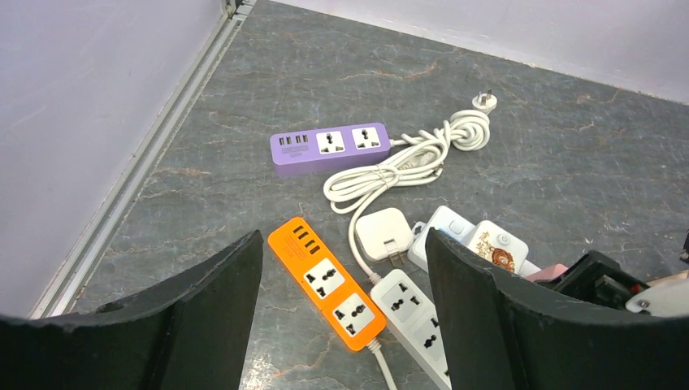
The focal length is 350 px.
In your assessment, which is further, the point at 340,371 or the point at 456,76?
the point at 456,76

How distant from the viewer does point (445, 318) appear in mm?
122

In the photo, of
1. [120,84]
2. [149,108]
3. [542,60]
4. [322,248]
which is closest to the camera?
[322,248]

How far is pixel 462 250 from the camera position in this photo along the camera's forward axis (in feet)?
0.395

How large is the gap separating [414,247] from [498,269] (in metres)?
0.314

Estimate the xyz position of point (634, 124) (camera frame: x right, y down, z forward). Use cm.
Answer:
(48.2, -12.2, 59.2)

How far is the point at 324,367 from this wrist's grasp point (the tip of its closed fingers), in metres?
0.274

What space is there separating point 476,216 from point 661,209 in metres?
0.292

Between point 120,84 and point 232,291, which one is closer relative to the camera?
point 232,291

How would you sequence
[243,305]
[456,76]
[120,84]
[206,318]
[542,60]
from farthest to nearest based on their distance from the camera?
1. [542,60]
2. [456,76]
3. [120,84]
4. [243,305]
5. [206,318]

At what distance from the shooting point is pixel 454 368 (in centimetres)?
11.2

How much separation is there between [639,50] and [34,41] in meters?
0.845

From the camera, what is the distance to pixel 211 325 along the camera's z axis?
9.1 centimetres

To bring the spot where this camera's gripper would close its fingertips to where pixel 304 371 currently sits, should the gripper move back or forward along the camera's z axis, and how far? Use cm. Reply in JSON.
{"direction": "forward", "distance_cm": 21.6}

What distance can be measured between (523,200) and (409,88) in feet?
0.811

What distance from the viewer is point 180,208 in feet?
1.426

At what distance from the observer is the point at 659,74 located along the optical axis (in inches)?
24.48

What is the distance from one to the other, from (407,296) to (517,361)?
322 mm

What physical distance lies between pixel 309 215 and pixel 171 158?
0.201 metres

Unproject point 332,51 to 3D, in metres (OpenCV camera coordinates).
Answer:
(-0.030, -0.245, 0.594)

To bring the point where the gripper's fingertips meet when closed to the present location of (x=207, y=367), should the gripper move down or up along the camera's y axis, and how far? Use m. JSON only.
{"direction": "down", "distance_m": 0.025}

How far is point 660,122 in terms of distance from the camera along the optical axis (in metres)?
0.602

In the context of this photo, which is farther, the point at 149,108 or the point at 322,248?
the point at 149,108

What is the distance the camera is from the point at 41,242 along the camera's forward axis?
15.49 inches

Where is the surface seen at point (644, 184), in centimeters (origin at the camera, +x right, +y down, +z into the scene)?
(45.0, -1.8, 53.3)

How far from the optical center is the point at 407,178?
18.26 inches

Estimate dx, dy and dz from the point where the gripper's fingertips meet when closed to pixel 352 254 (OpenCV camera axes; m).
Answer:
(0.004, 0.053, 0.281)
